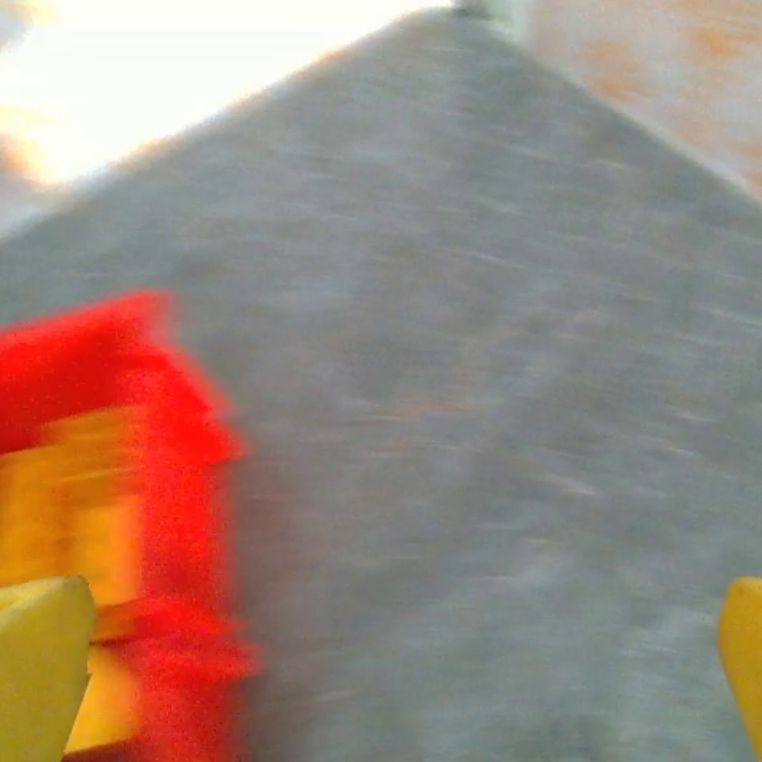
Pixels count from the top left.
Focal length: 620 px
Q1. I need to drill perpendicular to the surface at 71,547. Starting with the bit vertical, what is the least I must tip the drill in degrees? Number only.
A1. 15

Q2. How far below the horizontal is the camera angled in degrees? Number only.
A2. 57

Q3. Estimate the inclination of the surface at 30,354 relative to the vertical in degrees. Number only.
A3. 5

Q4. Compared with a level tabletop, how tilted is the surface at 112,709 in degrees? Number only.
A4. 23

